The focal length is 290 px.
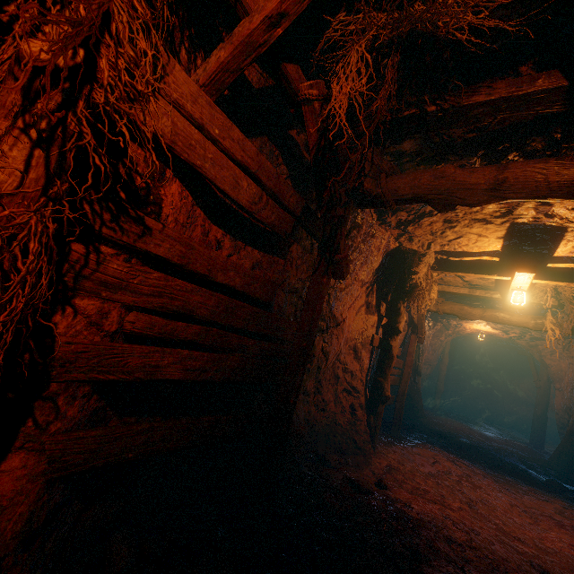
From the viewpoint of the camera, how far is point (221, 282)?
235cm

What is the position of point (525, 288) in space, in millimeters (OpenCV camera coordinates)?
(4767, 27, 5746)

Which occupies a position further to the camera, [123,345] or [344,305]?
[344,305]

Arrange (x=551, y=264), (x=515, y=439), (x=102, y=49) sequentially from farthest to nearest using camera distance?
(x=515, y=439) → (x=551, y=264) → (x=102, y=49)

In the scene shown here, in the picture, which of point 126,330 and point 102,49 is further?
point 126,330

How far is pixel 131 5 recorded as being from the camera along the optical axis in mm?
1262

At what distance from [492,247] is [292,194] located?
4625mm

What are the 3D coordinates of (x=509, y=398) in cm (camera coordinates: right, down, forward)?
(1364, 683, 1756)

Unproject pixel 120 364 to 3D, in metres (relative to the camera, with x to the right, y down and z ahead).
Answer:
(-1.04, 0.48, 1.79)

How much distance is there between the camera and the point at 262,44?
1.95 m

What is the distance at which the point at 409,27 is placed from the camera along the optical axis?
6.97 ft

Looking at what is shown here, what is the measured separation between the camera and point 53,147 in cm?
111

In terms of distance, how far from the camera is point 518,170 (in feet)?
8.39

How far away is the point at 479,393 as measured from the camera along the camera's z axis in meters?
18.2

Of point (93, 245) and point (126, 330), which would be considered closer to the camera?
point (93, 245)

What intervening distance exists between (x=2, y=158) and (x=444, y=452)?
922cm

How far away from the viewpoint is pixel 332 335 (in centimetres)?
475

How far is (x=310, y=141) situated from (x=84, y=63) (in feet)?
5.98

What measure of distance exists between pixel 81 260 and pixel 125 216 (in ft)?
1.12

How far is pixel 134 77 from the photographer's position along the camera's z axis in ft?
5.32

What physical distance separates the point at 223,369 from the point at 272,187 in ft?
5.62

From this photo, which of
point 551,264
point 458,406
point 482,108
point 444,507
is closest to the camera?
point 482,108

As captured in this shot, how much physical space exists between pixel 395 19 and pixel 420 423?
1165 centimetres
